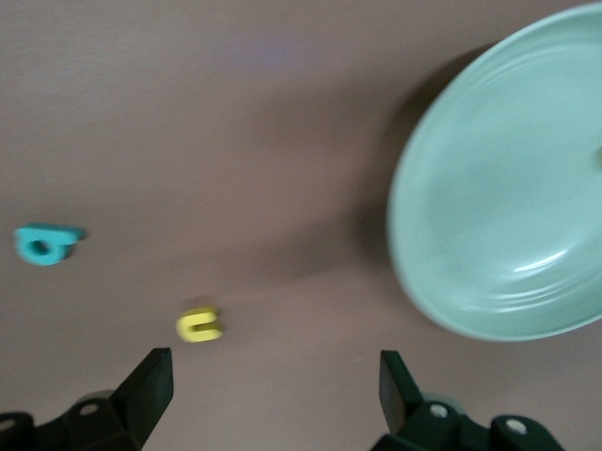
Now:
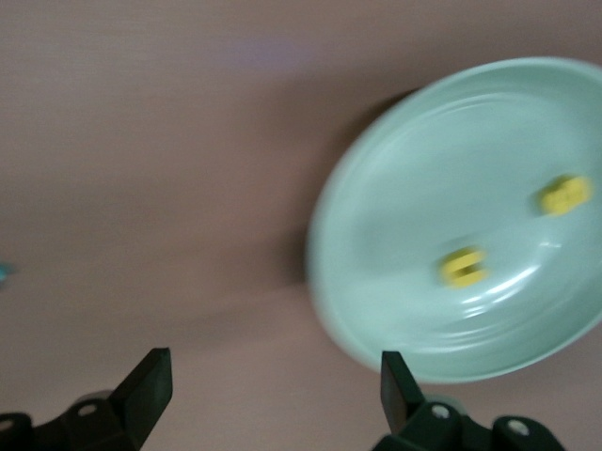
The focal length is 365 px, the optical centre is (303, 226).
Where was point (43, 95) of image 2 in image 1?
[129, 54]
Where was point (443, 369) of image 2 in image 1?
[505, 330]
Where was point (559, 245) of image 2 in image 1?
out of view
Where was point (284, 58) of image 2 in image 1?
[363, 14]
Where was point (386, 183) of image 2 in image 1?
[455, 139]
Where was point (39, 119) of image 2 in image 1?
[123, 79]
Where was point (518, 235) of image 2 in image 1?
[581, 192]
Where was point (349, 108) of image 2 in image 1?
[422, 64]
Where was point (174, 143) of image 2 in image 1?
[252, 101]
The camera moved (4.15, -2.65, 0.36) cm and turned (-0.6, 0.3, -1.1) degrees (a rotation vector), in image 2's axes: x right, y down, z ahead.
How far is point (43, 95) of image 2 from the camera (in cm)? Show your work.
Match in image 1: (129, 54)
Lens distortion: small
Without the rotation = (129, 54) rotated by (0.6, -0.3, 1.1) degrees = (129, 46)
Parallax in x = 129 - 43 = 86 px
Pixels from centre = 129 - 303 = -174 px
Depth = (focal length × move right - pixels from centre × move ahead) / parallax = (365 × 4.15 - (-174) × 0.36) / 86 = (1514.75 - (-62.64)) / 86 = 1577.39 / 86 = 18.3 cm
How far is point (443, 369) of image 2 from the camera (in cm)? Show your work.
Match in image 1: (505, 330)
Lens distortion: small
Without the rotation = (505, 330) rotated by (0.6, -0.3, 1.1) degrees = (500, 329)
Parallax in x = 500 - 443 = 57 px
Pixels from centre = 500 - 303 = 197 px
Depth = (focal length × move right - pixels from centre × move ahead) / parallax = (365 × 4.15 - 197 × 0.36) / 57 = (1514.75 - 70.92) / 57 = 1443.83 / 57 = 25.3 cm
